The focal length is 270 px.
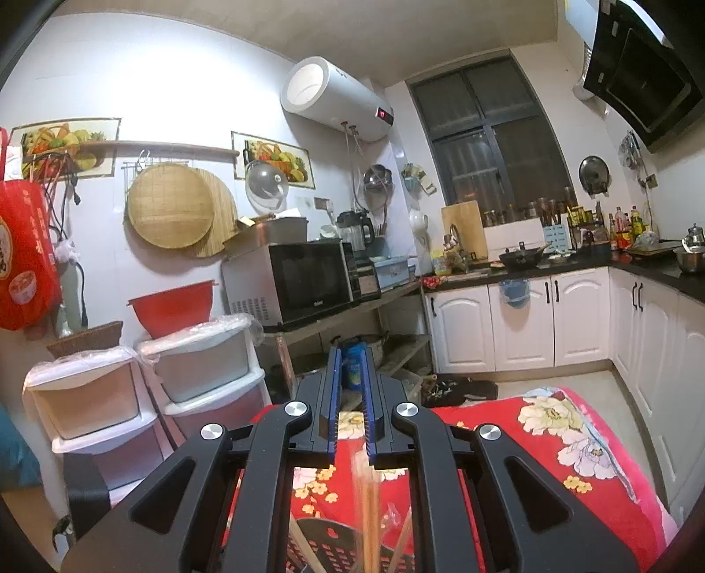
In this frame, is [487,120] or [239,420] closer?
[239,420]

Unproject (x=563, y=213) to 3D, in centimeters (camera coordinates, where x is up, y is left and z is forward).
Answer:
(57.6, -161.9, 152.1)

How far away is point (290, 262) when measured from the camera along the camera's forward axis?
891 millimetres

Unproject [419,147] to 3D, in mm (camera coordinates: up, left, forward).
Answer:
(1252, -609, 2093)

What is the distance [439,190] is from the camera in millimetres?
2082

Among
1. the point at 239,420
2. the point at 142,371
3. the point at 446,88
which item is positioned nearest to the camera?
the point at 142,371

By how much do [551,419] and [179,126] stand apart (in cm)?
161.3

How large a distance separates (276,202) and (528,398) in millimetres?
1278

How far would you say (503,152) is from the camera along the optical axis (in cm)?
180.3

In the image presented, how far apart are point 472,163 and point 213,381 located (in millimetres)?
2434

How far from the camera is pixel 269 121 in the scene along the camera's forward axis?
132.8 centimetres

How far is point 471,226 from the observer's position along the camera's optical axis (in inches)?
76.69

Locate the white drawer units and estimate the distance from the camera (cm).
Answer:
(207, 370), 63.3 cm

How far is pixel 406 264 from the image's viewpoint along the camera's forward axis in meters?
1.70

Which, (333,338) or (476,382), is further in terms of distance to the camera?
(476,382)

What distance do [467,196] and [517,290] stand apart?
3.638 ft

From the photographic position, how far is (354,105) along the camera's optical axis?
57.32 inches

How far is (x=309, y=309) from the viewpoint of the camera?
0.94 metres

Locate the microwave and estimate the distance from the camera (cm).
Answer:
(304, 282), 93.6 cm
